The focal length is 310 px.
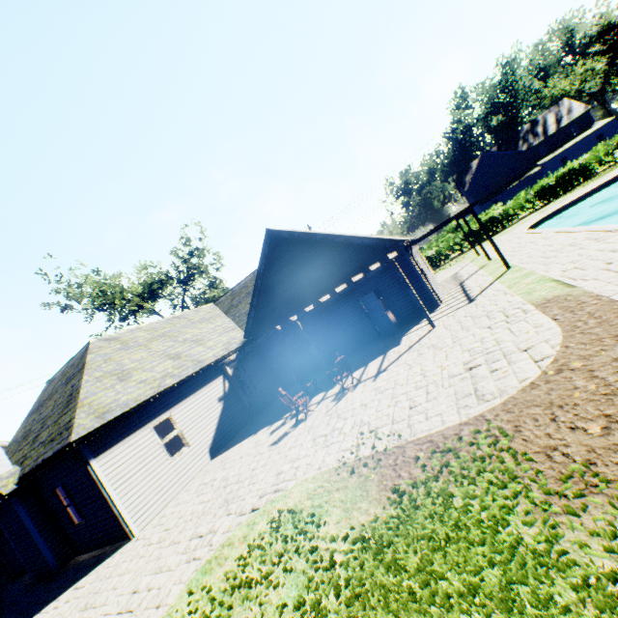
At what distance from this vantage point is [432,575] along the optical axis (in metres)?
3.07

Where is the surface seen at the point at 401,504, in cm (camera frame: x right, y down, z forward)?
(124, 263, 415)

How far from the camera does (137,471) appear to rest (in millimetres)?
10281

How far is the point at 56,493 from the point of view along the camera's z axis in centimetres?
1073

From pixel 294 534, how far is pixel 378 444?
7.13 feet

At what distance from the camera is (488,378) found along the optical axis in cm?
600

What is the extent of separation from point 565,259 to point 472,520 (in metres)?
10.0

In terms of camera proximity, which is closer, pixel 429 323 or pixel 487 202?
pixel 429 323

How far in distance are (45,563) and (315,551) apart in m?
12.4

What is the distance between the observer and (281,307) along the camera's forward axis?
17.3 metres

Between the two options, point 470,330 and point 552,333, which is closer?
point 552,333

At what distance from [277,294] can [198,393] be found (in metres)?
6.54

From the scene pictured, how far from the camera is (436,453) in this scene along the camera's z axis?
484cm

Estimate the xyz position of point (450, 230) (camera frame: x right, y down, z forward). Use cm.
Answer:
(2117, -1178, 4625)

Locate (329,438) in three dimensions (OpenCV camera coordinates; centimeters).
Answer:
(52, 325, 772)

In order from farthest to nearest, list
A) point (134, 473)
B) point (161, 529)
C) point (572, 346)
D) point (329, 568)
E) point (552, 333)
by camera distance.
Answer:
point (134, 473), point (161, 529), point (552, 333), point (572, 346), point (329, 568)

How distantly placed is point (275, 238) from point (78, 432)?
11608 mm

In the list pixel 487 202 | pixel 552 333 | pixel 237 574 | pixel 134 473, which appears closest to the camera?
pixel 237 574

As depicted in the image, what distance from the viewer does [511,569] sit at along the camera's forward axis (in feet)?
8.96

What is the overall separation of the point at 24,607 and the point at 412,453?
507 inches

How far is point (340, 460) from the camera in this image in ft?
21.1

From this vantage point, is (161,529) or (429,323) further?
(429,323)

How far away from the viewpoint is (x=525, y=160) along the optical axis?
55.5 meters
